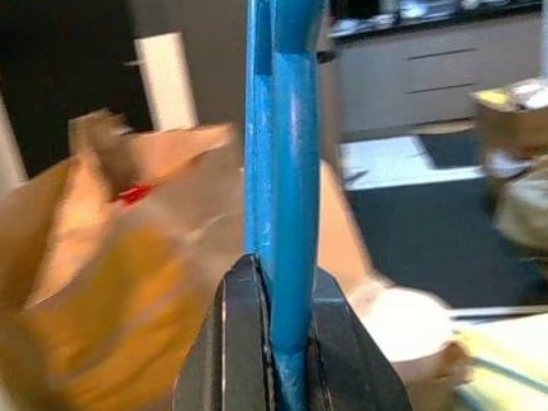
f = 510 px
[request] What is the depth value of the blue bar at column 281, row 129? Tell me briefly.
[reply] It's about 6.8 cm away.
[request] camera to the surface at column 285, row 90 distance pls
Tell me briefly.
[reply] The camera is 6.8 cm from the surface at column 285, row 90.
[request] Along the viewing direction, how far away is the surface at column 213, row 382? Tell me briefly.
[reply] The depth is 6.8 cm.
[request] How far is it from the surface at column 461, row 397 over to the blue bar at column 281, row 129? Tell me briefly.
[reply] About 43.6 cm, straight-line.
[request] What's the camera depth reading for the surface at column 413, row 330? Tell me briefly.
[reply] 39.2 cm or so.
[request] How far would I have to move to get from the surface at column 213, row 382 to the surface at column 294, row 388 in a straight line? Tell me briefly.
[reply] ~1.1 cm
